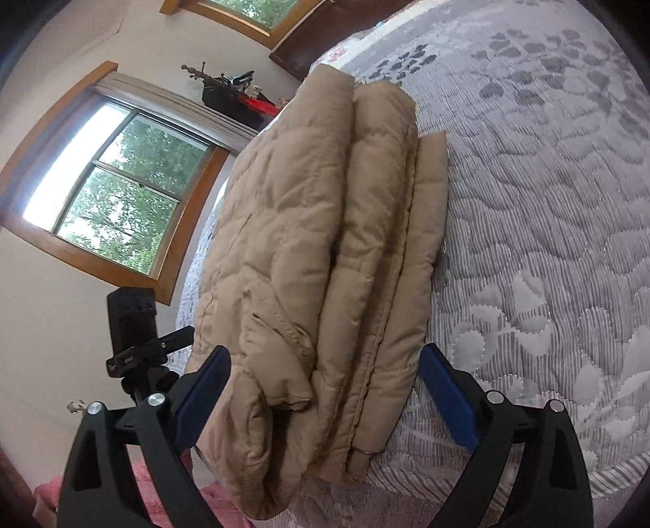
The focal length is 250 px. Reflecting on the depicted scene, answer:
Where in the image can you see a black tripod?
(134,325)

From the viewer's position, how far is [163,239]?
152.0cm

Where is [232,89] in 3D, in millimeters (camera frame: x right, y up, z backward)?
(-880, 1764, -1719)

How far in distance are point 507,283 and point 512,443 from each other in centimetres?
7.9

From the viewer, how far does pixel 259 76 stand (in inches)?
82.31

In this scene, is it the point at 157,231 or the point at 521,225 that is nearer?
the point at 521,225

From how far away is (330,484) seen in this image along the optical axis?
4.91 inches

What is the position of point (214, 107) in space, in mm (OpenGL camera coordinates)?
(-1047, 1592, -1753)

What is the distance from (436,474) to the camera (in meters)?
0.089

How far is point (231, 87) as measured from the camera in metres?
1.712

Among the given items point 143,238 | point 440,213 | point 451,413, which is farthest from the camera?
point 143,238

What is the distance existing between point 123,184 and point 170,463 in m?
2.153

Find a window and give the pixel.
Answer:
(114,182)

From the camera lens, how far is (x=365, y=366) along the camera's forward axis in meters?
0.121

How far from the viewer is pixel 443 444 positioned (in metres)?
0.094

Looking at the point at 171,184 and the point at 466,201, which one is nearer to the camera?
the point at 466,201

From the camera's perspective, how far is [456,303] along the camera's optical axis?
119mm

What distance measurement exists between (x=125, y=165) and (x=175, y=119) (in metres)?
0.575

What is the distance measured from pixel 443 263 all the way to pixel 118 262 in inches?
74.25
